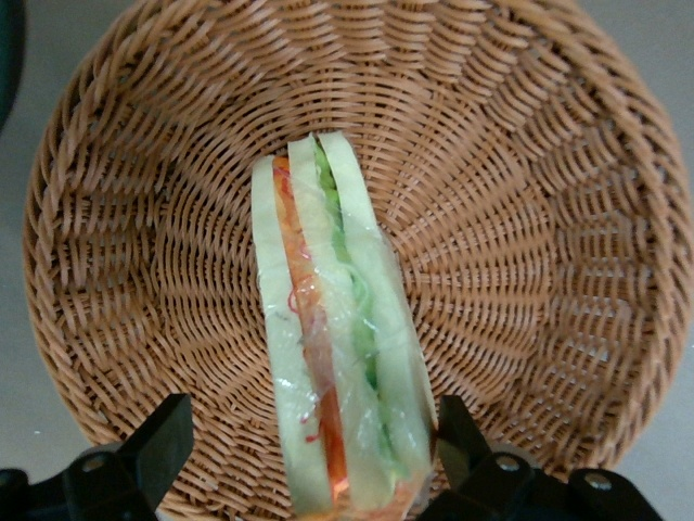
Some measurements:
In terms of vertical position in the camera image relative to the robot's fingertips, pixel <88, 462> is further down.
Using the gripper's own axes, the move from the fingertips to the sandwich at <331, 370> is 0.6 centimeters to the right, 2.2 centimeters up and 2.3 centimeters back.
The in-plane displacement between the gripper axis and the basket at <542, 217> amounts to 11.0 centimeters to the right and 6.8 centimeters up.
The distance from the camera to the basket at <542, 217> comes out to 21.2 centimeters.
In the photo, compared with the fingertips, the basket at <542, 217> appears higher.
